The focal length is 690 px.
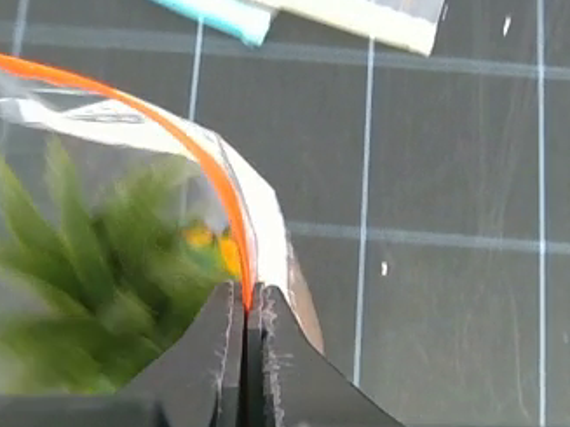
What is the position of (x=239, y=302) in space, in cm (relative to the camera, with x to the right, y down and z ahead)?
(-0.9, 1.7, 12.9)

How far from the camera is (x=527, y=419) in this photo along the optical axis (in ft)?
1.242

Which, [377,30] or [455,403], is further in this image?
[377,30]

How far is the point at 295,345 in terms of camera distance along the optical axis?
0.344ft

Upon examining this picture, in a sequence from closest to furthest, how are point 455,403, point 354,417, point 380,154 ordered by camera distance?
point 354,417
point 455,403
point 380,154

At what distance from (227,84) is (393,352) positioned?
0.598 ft

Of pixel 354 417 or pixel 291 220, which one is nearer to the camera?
pixel 354 417

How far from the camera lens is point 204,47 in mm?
410

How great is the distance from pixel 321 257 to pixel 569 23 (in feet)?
0.701

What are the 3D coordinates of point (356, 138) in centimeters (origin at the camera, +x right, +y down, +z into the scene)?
(4.2, -4.4, 40.4)

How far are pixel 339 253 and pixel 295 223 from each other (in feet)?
0.098

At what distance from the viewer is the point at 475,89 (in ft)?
1.360

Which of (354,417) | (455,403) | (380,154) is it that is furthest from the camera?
(380,154)

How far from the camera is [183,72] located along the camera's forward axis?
406mm

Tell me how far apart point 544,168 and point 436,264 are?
0.289 feet

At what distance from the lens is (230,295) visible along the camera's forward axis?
13.1cm

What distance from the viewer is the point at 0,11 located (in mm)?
406

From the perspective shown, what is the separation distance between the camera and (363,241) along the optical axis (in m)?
0.392

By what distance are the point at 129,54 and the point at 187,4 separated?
47mm

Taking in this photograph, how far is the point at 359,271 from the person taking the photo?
389 mm

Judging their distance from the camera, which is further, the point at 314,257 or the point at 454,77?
the point at 454,77

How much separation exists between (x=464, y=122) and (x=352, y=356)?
153mm

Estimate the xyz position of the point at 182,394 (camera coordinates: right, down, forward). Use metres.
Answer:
(-0.013, 0.022, 0.084)
